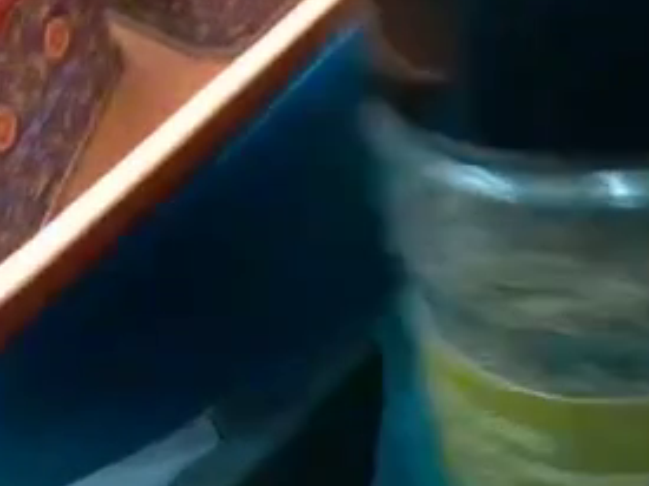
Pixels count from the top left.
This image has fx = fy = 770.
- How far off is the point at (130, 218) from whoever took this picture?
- 8.9 cm
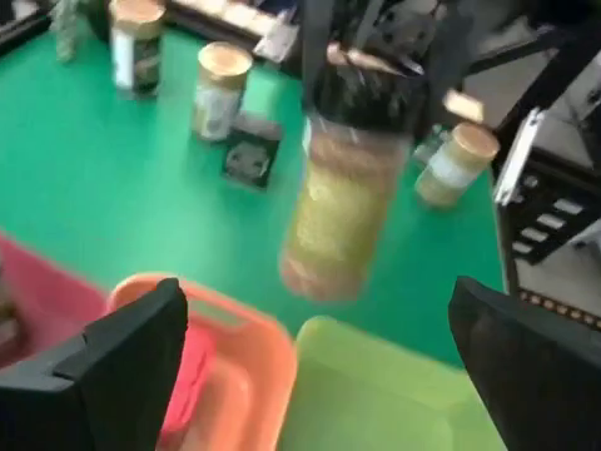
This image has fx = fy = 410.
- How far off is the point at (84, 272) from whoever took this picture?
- 36.8 cm
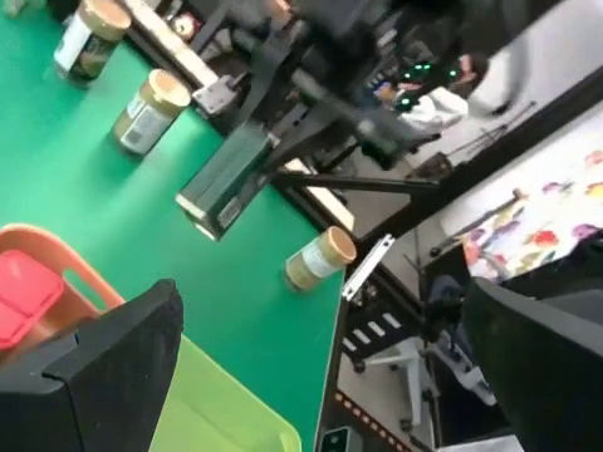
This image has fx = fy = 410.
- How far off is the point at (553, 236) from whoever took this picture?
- 288.6 cm
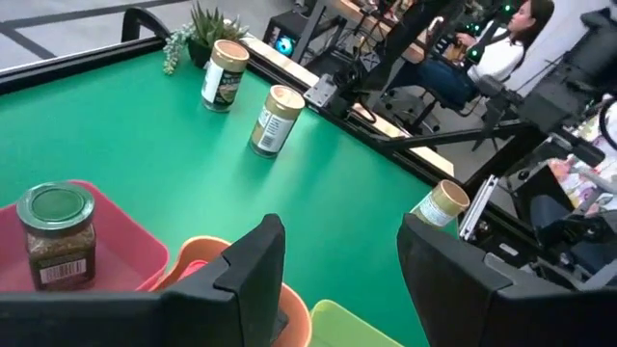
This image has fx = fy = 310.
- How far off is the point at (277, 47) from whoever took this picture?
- 217.9 cm
